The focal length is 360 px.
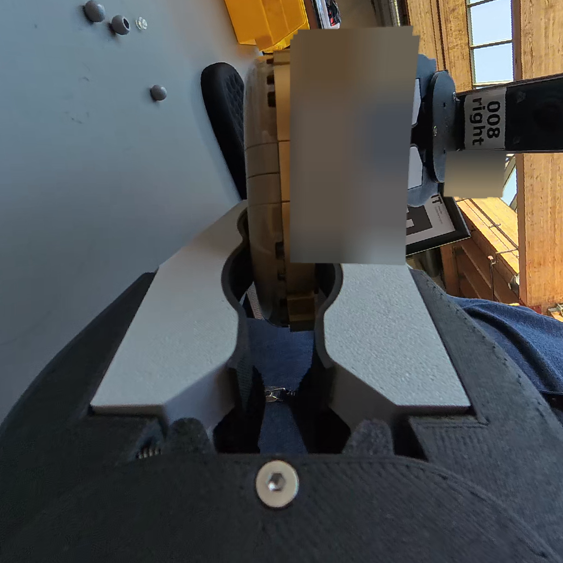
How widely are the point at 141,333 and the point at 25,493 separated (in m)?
0.031

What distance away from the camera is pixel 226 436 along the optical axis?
0.217 m

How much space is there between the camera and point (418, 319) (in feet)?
0.268

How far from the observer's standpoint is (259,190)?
0.096 metres

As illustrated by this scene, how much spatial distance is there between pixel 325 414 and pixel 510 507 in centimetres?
18.3

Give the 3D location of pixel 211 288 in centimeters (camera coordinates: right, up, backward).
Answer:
(-1.7, -0.1, -9.1)

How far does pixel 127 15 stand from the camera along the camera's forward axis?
0.212m

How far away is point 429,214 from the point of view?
851 millimetres

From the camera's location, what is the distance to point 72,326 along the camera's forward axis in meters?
0.143

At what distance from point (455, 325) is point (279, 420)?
181mm

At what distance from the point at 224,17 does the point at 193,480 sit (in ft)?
1.817

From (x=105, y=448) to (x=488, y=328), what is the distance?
34.8 centimetres

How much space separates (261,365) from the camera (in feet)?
0.898

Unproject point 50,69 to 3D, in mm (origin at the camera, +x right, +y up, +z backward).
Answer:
(-100, 92, -147)

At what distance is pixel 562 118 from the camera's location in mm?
193

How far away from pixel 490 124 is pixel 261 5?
15.44 inches

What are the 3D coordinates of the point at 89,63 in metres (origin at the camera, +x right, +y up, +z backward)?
(-0.098, 0.112, -0.171)

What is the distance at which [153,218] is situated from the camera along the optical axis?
0.207 metres
